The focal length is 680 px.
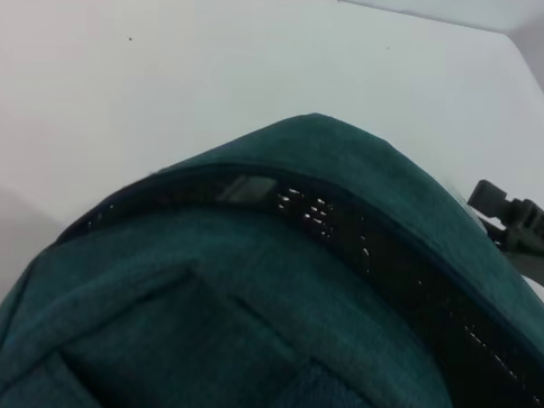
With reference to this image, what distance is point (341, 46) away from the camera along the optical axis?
0.588 m

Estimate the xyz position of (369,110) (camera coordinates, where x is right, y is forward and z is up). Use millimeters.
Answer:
(82, 572, 79)

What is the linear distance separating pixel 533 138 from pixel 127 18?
1.691 ft

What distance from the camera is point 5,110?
0.347m

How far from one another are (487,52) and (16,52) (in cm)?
58.7

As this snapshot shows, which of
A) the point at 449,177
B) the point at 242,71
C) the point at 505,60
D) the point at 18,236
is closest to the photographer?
the point at 18,236

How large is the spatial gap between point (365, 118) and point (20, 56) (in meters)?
0.288

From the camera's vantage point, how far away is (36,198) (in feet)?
1.101

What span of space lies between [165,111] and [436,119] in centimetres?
31.5

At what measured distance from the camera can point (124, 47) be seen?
0.420m

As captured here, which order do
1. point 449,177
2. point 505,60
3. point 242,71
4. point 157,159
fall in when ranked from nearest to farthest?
point 157,159 < point 242,71 < point 449,177 < point 505,60

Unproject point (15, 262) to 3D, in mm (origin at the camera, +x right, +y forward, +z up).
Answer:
(-115, 313, -26)

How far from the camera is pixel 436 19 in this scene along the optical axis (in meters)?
0.739

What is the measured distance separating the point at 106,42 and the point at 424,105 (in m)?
0.332

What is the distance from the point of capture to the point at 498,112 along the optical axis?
740 millimetres

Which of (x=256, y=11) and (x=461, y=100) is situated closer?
(x=256, y=11)

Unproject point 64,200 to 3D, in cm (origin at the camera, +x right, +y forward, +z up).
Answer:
(-10.3, 34.5, 0.2)

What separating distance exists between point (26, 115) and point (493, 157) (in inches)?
18.91

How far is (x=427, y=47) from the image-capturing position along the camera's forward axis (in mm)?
697

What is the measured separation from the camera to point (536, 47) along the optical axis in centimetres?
95.9

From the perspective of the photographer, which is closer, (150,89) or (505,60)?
(150,89)

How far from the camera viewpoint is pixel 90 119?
37.9 centimetres

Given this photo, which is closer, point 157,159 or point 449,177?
point 157,159
